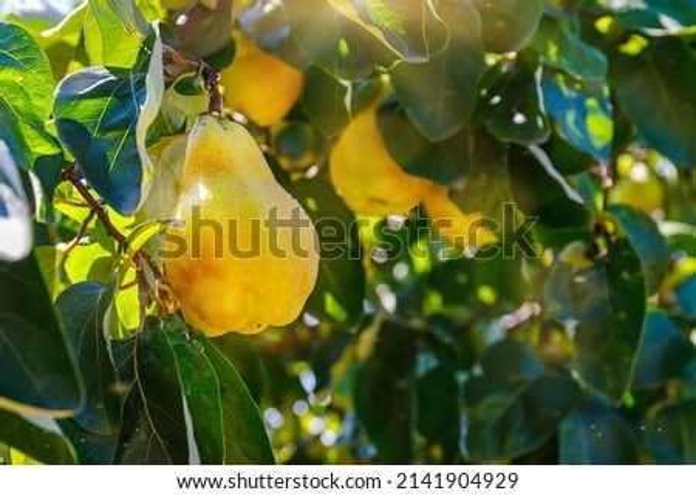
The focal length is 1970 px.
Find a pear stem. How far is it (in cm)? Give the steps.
Location: (212, 90)
Edges: (208, 65), (217, 113)
Apparent size = sqrt((217 - 208)^2 + (113 - 65)^2) = 49 px
Real size ≈ 2.4 cm
Depth = focal length * real size / apparent size = 1970 * 2.4 / 49 = 96.5 cm
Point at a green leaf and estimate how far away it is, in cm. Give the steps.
Location: (113, 125)
Edges: (107, 203), (155, 25)
Apparent size = sqrt((155 - 107)^2 + (203 - 25)^2) = 184 px
Real size ≈ 8.4 cm
Depth = focal length * real size / apparent size = 1970 * 8.4 / 184 = 89.9 cm
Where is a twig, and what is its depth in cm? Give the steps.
Location: (122, 244)
Edges: (65, 169), (160, 303)
Apparent size = sqrt((160 - 65)^2 + (303 - 169)^2) = 164 px
Real size ≈ 7.8 cm
Depth = focal length * real size / apparent size = 1970 * 7.8 / 164 = 93.7 cm
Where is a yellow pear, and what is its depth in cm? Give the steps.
Location: (237, 237)
Edges: (214, 116), (254, 331)
Apparent size = sqrt((254 - 214)^2 + (331 - 116)^2) = 219 px
Real size ≈ 10.1 cm
Depth = focal length * real size / apparent size = 1970 * 10.1 / 219 = 90.9 cm
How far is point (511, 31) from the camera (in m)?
1.129
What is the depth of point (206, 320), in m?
0.921
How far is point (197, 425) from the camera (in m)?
0.910
